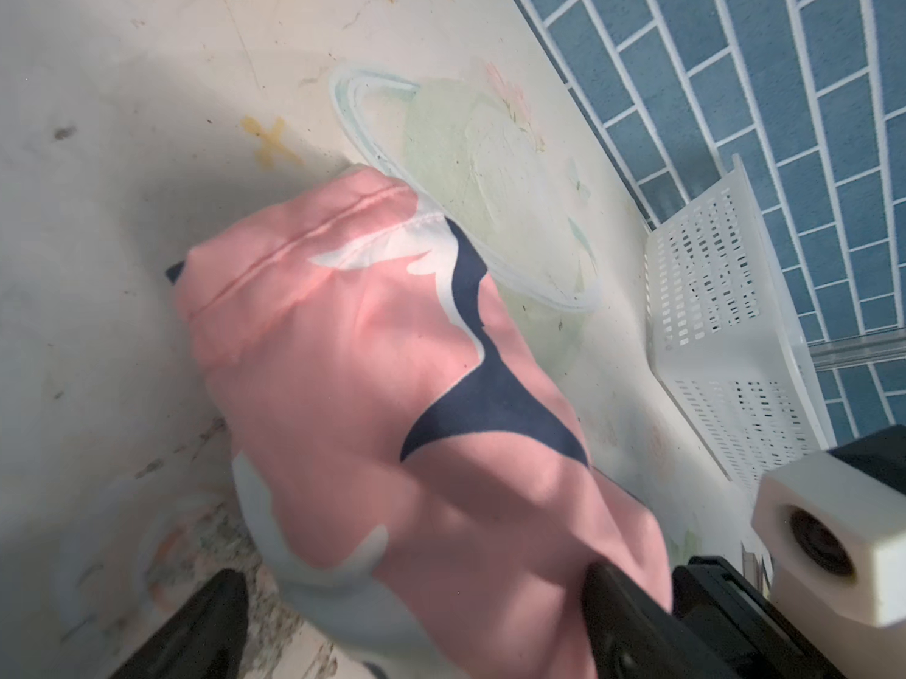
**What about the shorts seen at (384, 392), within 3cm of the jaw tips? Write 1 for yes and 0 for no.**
0

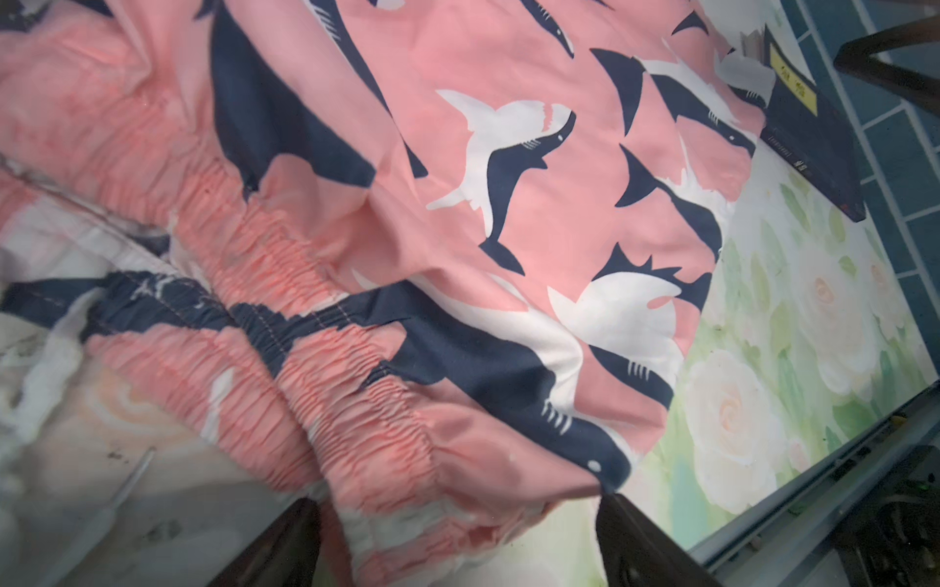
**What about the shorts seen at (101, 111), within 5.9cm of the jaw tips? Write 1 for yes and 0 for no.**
0

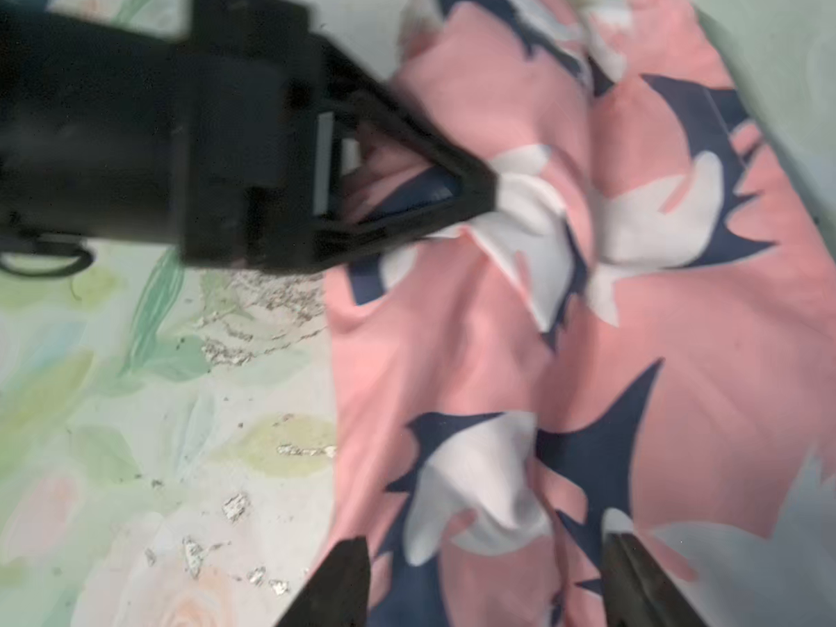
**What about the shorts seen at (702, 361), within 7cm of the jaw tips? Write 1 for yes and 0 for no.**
0

